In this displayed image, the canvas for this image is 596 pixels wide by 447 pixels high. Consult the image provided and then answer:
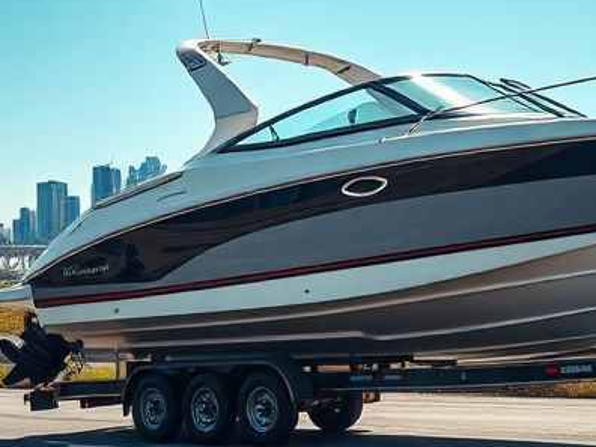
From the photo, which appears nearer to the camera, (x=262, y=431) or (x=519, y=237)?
(x=519, y=237)

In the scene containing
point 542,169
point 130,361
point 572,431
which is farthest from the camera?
point 130,361

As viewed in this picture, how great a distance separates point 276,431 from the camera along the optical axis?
10.5 metres

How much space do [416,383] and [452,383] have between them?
449 millimetres

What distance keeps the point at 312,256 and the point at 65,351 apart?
5105mm

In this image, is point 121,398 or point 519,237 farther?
point 121,398

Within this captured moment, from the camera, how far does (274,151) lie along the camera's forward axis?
10995mm

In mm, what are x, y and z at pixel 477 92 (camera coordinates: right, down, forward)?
(1920, -1399, 10385)

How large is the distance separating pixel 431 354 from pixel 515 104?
9.49ft

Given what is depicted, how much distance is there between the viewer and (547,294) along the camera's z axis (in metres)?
9.23

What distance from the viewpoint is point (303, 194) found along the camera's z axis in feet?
33.9

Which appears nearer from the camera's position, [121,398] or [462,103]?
[462,103]

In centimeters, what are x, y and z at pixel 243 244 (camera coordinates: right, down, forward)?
(-59, 23, 1089)

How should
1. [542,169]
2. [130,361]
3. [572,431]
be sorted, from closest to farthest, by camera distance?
[542,169]
[572,431]
[130,361]

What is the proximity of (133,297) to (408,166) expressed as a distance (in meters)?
4.23

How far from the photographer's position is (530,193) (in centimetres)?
899

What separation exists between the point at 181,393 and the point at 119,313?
1.37 meters

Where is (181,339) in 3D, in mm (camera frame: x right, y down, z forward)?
(-1372, 1371, 11952)

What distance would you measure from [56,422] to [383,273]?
6.91 metres

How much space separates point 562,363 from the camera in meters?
9.03

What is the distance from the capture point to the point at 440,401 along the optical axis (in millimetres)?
16222

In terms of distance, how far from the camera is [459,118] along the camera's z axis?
9797mm

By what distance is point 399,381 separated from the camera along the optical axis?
10060 millimetres
